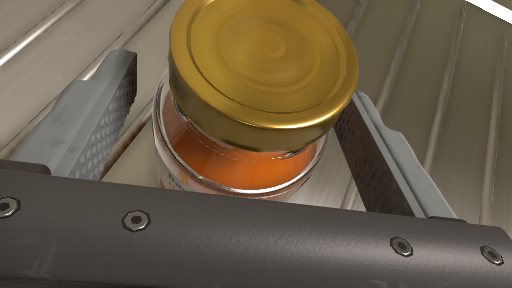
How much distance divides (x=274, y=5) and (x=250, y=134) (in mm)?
49

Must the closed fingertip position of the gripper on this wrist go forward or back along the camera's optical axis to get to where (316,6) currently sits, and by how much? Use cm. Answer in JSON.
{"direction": "back", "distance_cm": 3.5}

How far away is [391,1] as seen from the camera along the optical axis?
314 mm

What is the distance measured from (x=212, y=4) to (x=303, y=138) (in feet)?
0.168

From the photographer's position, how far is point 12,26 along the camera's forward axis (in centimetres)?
21.5

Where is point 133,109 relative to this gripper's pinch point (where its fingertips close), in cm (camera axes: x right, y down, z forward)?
(-6.9, 0.2, 5.6)

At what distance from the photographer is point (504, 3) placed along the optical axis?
343 mm

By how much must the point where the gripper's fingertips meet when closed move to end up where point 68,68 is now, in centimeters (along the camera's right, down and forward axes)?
(-11.1, -2.3, 6.0)

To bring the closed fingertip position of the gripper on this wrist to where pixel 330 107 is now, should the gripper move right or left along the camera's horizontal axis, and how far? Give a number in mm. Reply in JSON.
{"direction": "right", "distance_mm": 27}

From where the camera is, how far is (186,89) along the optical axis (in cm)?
9.2

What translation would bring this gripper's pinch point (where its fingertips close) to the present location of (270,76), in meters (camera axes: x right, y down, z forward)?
(0.010, 0.004, -0.052)

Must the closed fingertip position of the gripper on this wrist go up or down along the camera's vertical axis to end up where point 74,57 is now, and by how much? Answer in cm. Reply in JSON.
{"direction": "up", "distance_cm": 3.1}

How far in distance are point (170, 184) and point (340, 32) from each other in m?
0.087

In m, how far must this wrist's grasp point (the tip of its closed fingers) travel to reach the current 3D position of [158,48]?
0.110

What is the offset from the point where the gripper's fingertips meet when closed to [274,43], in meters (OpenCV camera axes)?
(0.011, -0.008, -0.047)

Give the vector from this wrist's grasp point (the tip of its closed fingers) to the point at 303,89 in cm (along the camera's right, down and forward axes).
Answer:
(1.9, 0.7, -5.2)

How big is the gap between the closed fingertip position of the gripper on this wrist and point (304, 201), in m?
0.086

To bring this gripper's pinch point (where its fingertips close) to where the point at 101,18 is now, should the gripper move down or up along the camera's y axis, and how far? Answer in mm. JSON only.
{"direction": "up", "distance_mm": 63}

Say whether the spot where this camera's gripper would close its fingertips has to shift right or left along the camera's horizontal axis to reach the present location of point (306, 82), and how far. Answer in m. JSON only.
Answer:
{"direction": "right", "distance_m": 0.021}

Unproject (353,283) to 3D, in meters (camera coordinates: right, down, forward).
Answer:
(0.017, 0.024, 0.058)
